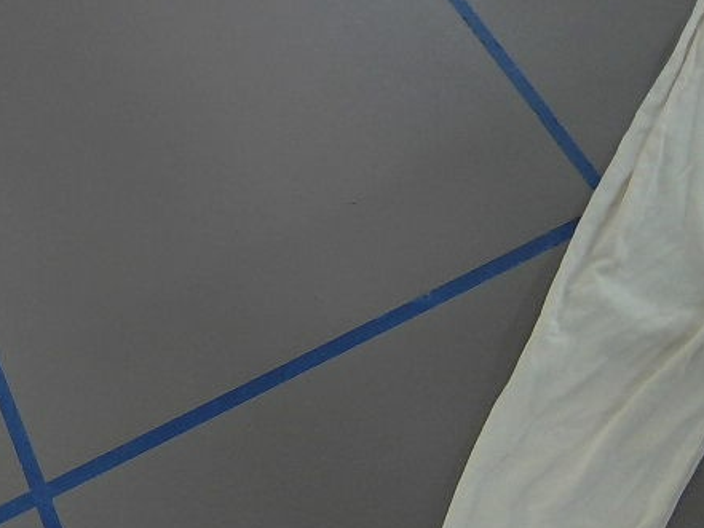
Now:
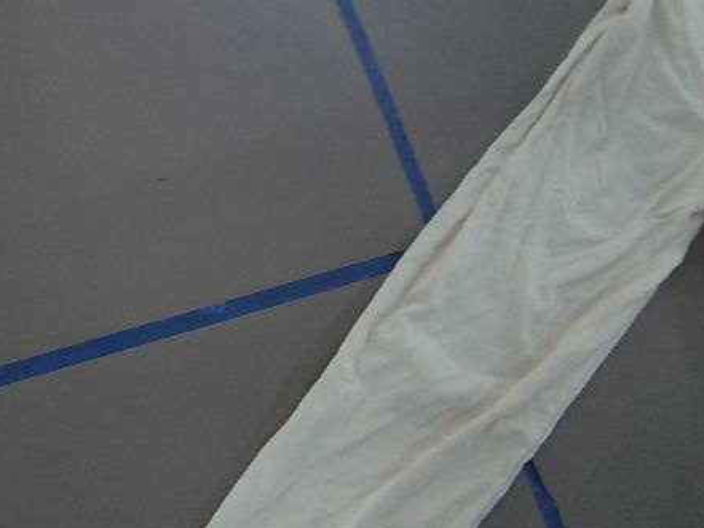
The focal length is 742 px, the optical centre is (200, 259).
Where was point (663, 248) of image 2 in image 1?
out of view
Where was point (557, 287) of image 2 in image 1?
out of view
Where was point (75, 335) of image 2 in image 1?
[314, 345]
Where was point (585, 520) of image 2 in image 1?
out of view
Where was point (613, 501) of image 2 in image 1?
out of view
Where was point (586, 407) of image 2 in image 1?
out of view
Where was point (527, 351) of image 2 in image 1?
out of view
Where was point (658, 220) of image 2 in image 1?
out of view
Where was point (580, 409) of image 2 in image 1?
out of view
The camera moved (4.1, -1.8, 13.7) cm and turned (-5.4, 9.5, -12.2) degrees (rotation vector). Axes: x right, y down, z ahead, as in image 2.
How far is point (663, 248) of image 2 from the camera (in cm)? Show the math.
In image 1: out of view, so can't triangulate
Depth by eye ≈ 37.5 cm
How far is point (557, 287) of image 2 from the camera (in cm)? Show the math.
In image 1: out of view, so can't triangulate
Depth by eye ≈ 36.3 cm
